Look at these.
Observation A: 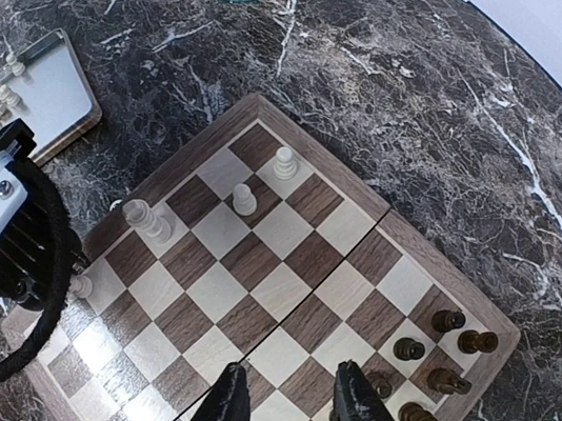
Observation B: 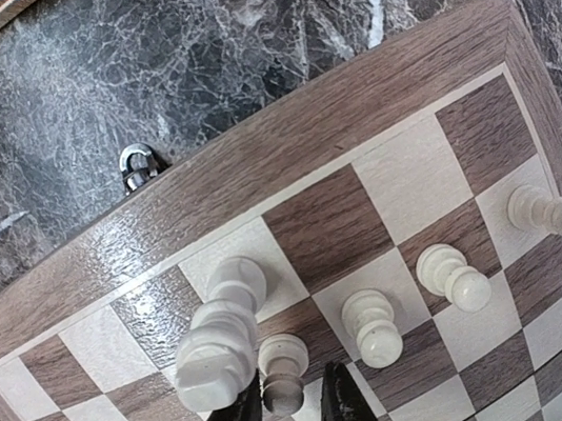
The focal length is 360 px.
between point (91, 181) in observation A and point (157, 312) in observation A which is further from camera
Point (91, 181) in observation A sits farther back.

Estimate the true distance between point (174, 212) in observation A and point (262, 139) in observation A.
Around 8.5 centimeters.

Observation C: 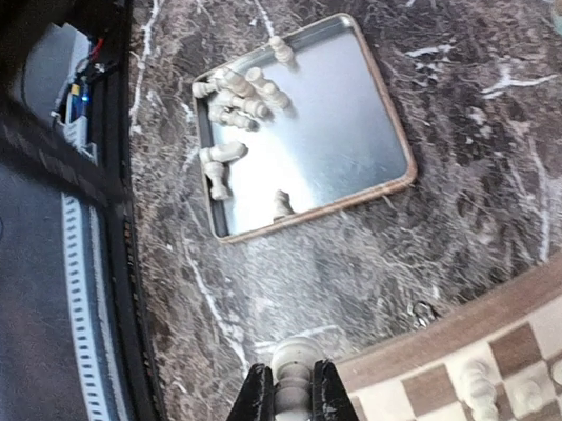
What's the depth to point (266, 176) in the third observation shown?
30.0 centimeters from the camera.

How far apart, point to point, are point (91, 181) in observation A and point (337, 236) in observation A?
Looks like 21.3 centimeters.

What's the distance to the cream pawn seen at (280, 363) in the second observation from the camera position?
Approximately 10.2 centimeters.

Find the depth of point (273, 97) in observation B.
Estimated at 12.4 centimeters.

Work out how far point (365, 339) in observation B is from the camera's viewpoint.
Somewhere near 8.7 centimeters.

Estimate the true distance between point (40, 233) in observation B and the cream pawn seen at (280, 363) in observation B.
Just about 11.4 centimeters.

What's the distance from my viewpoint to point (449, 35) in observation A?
Roughly 34.1 centimeters from the viewpoint.

